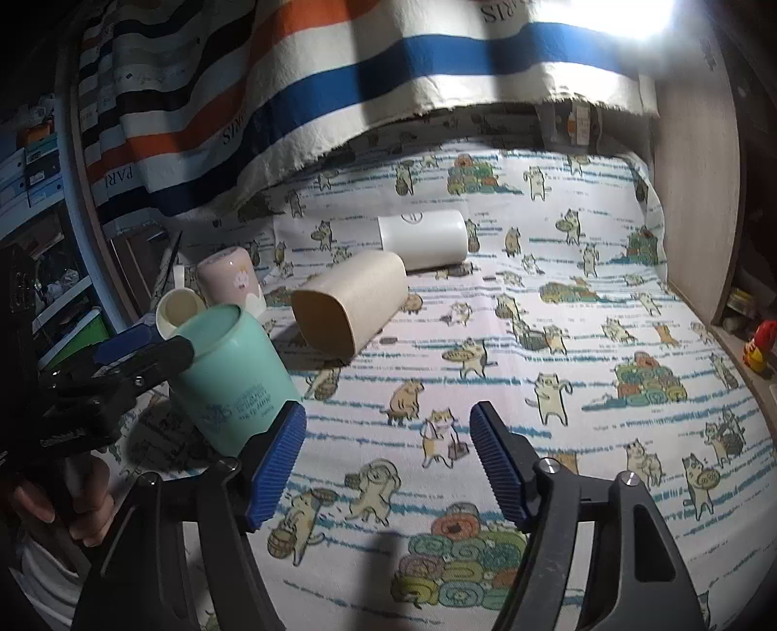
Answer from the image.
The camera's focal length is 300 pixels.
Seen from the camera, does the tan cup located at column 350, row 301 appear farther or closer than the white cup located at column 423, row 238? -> closer
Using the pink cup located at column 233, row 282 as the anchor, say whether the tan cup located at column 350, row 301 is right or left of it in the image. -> right
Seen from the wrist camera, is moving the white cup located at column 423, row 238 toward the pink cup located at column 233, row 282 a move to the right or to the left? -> left
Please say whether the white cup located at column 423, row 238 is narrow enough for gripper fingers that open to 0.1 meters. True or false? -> true
